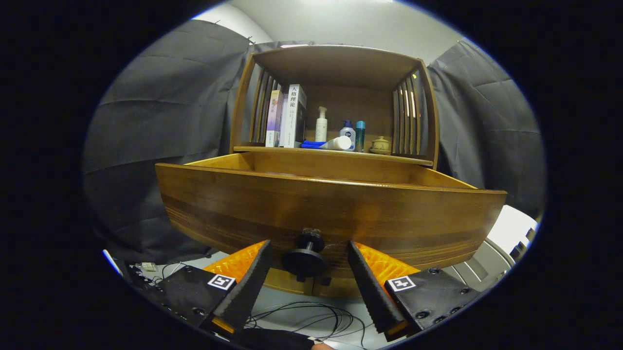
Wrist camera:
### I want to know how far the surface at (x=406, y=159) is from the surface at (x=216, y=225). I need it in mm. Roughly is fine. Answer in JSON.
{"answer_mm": 405}

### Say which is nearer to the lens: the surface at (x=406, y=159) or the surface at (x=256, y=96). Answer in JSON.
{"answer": "surface at (x=406, y=159)"}

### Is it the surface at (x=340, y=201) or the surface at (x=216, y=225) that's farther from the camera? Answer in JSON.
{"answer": "surface at (x=216, y=225)"}

